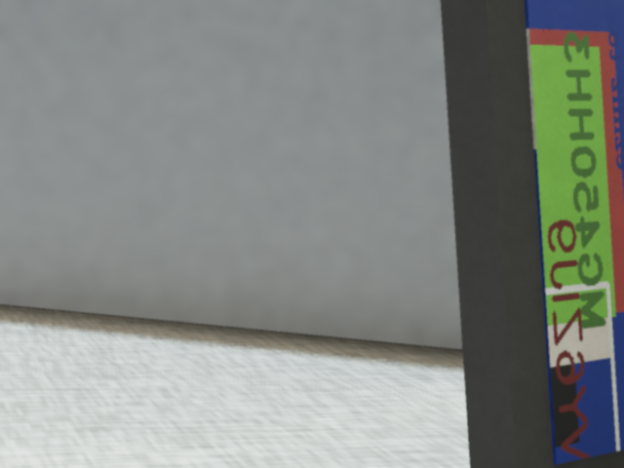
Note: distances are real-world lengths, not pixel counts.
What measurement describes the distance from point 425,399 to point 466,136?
206 mm

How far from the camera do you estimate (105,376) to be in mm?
529

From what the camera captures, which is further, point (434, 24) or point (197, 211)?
point (197, 211)

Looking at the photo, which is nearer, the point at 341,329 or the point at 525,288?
the point at 525,288

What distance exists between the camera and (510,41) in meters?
0.302

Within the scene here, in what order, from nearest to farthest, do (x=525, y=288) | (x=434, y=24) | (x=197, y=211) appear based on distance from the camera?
1. (x=525, y=288)
2. (x=434, y=24)
3. (x=197, y=211)

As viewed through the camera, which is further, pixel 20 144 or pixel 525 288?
pixel 20 144

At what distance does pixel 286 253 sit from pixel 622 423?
295 millimetres

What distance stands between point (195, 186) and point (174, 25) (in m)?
0.047

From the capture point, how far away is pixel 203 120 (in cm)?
62.1

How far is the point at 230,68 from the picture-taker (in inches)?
24.21

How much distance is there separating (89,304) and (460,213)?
0.359 metres

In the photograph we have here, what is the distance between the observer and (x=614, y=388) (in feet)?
1.038

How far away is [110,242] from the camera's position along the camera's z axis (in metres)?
0.644

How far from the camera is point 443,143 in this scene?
1.889 feet

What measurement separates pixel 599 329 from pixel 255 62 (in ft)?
1.009

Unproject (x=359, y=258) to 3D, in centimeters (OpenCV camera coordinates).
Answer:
(1.3, 0.7, 59.3)

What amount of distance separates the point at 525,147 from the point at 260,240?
31.2 centimetres

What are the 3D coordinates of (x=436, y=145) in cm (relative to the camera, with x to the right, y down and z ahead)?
(3.3, -2.4, 57.7)

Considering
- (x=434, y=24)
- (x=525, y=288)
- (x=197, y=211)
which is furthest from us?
(x=197, y=211)

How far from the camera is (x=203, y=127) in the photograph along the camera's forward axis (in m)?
0.622

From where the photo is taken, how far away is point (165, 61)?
24.73 inches

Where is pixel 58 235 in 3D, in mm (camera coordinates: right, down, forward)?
(-77, 0, 655)
